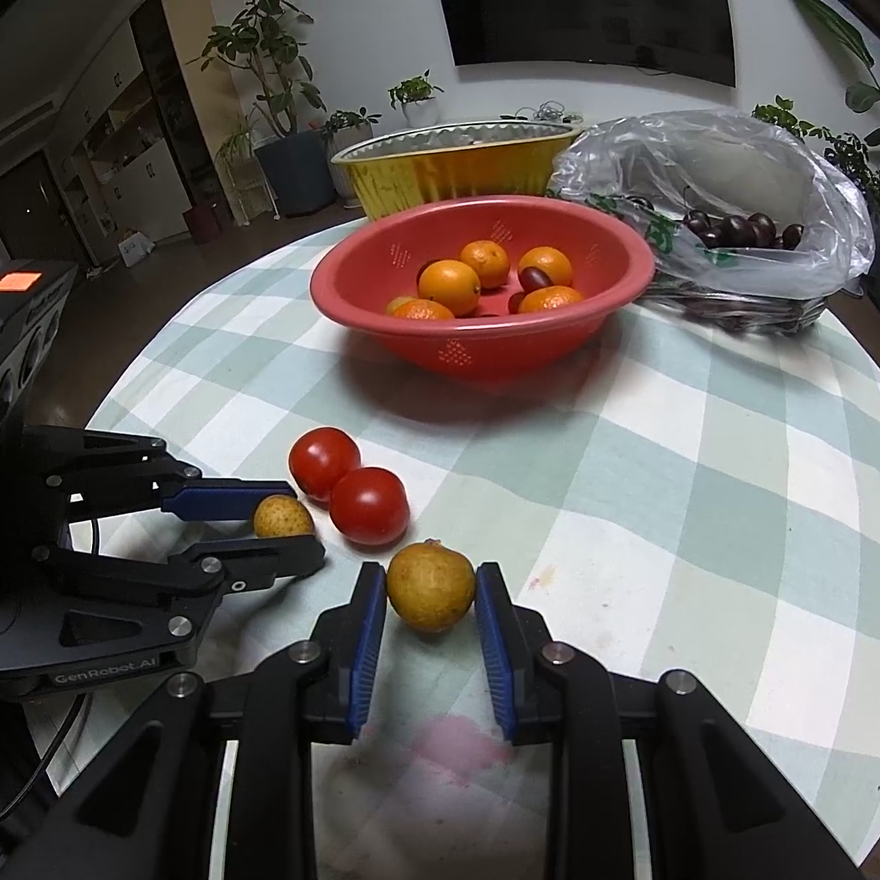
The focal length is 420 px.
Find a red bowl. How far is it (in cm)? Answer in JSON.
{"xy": [372, 267], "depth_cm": 25.4}
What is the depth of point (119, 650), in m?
0.080
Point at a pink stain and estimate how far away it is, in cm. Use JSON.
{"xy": [451, 740], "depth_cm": 11.6}
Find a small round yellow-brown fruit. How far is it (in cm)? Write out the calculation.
Position in the image: (428, 579)
Endpoints: (389, 564), (468, 608)
Span in pixels = √((468 − 389)² + (608 − 564)²) = 90 px
True span ≈ 2.6 cm
Depth = focal length × true span ÷ span in pixels = 420 × 2.6 ÷ 90 = 12.1 cm
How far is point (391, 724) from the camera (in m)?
0.123
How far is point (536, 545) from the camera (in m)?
0.155
